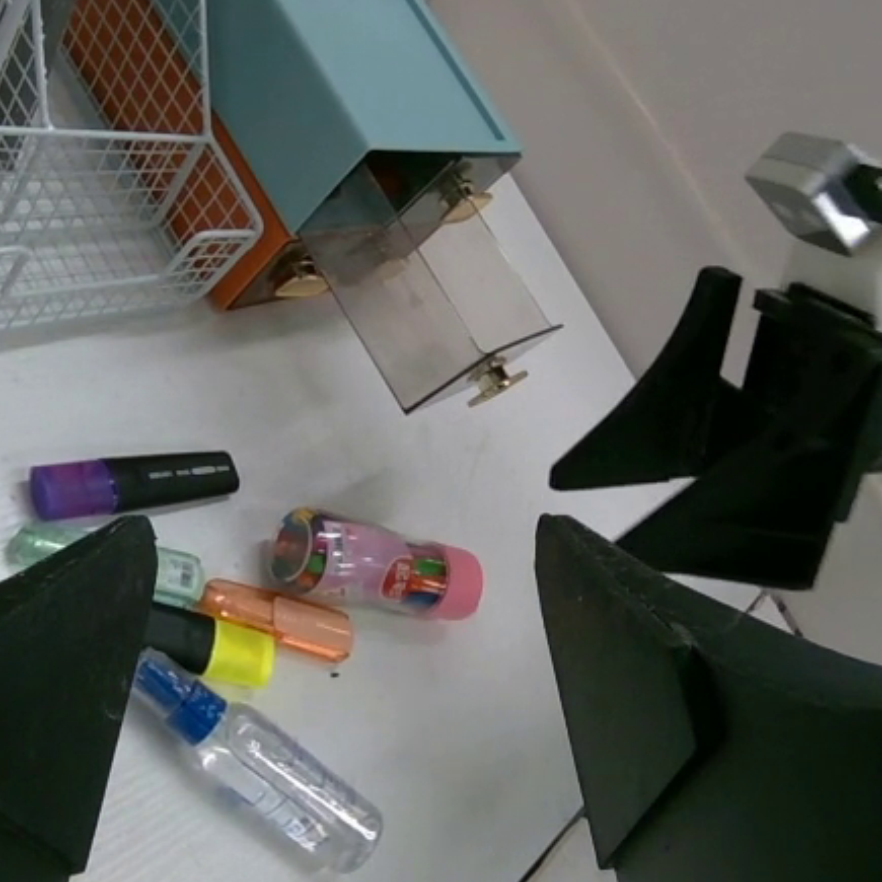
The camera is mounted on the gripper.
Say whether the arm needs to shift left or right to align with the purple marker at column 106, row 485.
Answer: My answer: left.
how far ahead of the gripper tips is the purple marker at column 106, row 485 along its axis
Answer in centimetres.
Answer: About 13.0 cm, forward only.
